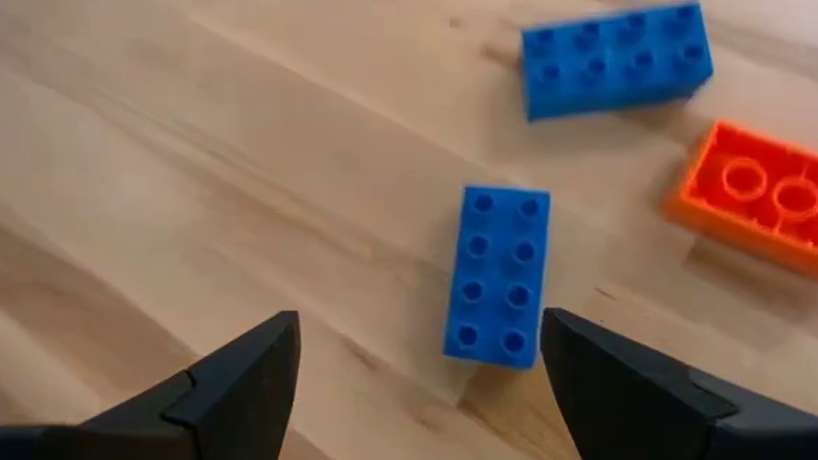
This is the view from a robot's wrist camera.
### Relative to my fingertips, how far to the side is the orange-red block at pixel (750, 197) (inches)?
right by 4.5

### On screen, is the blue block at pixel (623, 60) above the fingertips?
yes

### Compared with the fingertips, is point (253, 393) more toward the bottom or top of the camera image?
bottom

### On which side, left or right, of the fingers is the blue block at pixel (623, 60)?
right

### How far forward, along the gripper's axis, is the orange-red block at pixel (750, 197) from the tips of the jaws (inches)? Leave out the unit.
2.1

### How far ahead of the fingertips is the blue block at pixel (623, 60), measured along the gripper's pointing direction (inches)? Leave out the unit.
3.6

